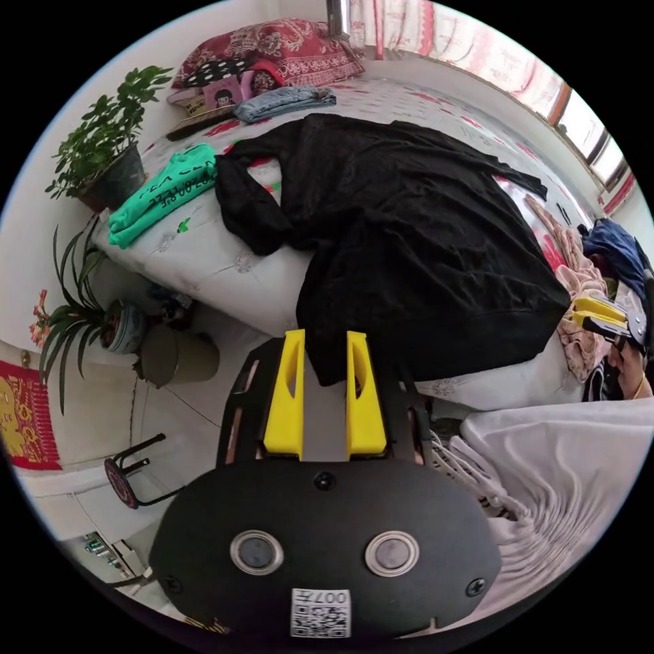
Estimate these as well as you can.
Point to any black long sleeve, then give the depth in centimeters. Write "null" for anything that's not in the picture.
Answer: (409, 239), 24.1 cm
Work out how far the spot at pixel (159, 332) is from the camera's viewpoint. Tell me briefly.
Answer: I'd estimate 68.1 cm.
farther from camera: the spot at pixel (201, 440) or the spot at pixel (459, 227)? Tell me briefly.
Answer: The spot at pixel (201, 440) is more distant.
